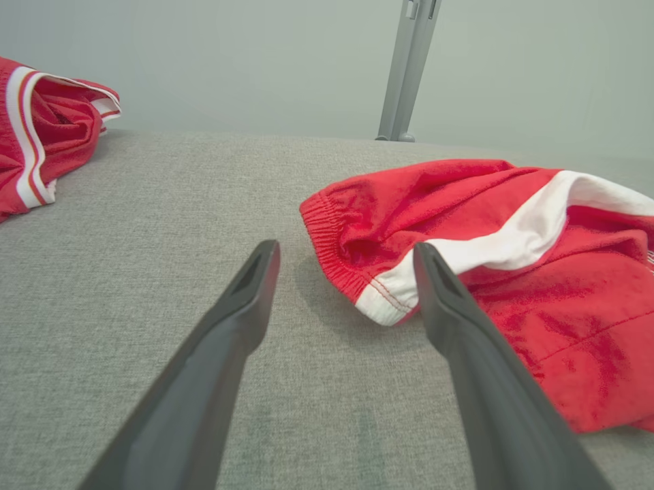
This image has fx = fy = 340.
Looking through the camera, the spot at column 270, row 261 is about 10 cm away.
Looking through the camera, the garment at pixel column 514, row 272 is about 17 cm away.
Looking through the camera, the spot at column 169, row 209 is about 25 cm away.
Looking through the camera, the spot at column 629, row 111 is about 75 cm away.
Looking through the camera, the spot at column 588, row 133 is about 78 cm away.
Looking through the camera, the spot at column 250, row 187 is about 28 cm away.
